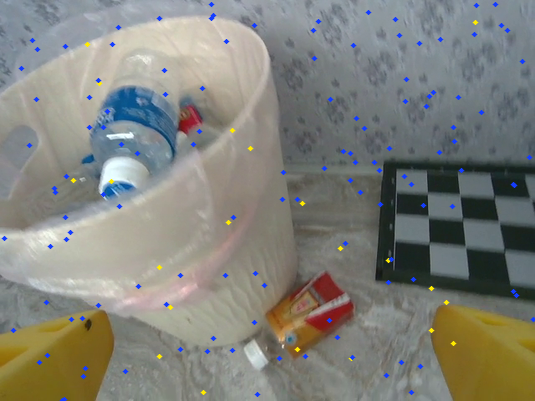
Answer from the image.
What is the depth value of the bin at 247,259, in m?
0.277m
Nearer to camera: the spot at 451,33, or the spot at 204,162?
the spot at 204,162
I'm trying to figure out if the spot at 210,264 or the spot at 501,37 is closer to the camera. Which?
the spot at 210,264
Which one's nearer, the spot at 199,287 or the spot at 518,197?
the spot at 199,287
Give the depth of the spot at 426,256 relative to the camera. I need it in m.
0.388m
